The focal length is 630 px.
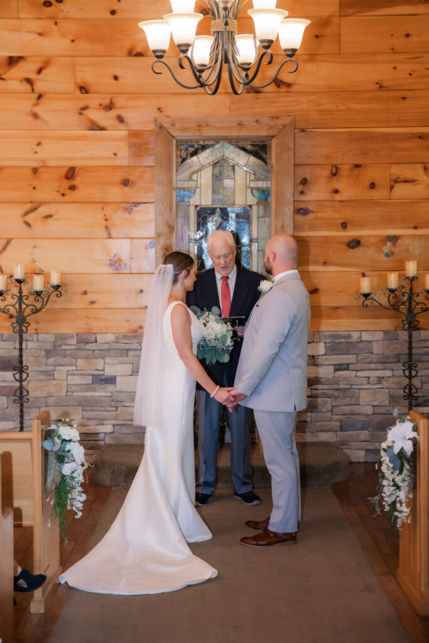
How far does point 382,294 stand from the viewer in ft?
16.7

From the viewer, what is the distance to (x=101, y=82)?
4953 millimetres

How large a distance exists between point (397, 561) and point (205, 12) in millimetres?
4164

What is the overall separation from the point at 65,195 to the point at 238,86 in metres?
1.60

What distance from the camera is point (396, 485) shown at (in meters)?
2.89

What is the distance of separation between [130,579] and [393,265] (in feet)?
10.6

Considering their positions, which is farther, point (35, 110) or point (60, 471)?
point (35, 110)

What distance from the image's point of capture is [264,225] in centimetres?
519

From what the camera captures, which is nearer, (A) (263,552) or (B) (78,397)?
(A) (263,552)

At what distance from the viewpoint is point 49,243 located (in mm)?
5043

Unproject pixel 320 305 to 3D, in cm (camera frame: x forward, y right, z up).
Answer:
(509, 86, 13)

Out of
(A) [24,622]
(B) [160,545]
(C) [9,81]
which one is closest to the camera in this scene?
(A) [24,622]

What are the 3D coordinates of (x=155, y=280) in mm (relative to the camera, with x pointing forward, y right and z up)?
(3635, -342, 235)

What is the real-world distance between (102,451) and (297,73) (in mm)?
3342

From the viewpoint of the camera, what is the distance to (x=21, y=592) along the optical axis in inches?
117

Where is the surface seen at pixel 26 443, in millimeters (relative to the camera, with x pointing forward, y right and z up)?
(3205, -959, -624)

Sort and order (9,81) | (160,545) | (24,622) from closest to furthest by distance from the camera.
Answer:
(24,622) < (160,545) < (9,81)

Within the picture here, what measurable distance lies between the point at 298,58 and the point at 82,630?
425 cm

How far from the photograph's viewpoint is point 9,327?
507 centimetres

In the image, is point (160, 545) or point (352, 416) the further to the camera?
point (352, 416)

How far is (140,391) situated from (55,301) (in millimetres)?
1781

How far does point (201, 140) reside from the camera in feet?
16.8

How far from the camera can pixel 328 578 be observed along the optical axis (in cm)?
318
